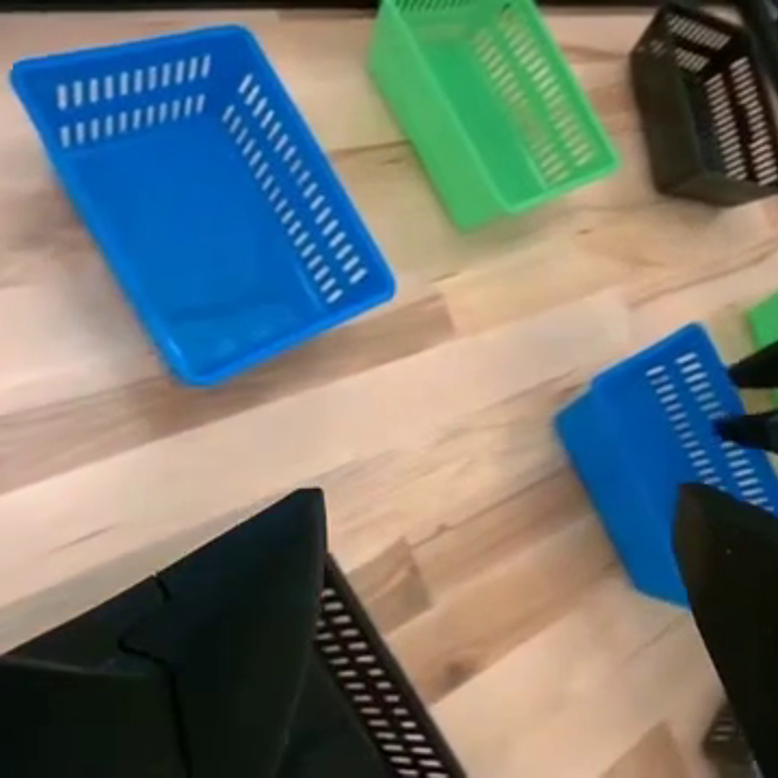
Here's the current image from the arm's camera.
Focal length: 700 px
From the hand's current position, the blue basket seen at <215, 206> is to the left.
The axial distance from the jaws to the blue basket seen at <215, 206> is 29 centimetres.
